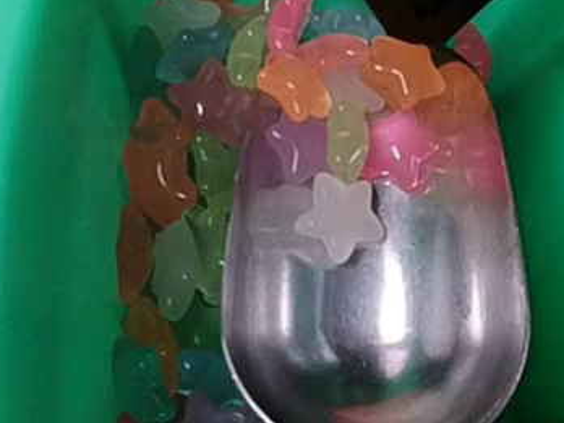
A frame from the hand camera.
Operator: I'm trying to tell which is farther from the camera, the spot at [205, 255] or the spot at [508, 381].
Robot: the spot at [205, 255]
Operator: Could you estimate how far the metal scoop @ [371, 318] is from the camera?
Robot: Depth: 9.4 cm.
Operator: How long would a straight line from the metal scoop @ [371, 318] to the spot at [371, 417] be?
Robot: Roughly 1.7 cm.
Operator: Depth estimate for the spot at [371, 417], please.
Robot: Looks like 8.8 cm.
